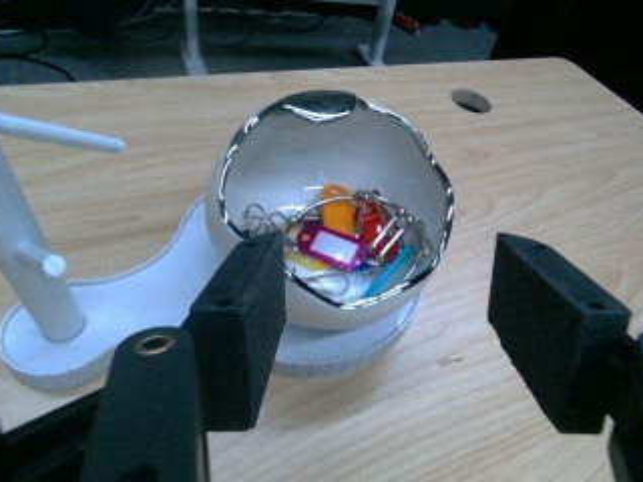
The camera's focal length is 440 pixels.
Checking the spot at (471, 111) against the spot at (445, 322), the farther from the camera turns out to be the spot at (471, 111).
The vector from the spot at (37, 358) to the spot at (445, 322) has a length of 237 millimeters.
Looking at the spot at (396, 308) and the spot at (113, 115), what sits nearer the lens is the spot at (396, 308).
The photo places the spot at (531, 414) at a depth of 258 millimeters.
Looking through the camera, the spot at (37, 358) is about 226 millimeters away.
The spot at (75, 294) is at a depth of 253 millimeters.
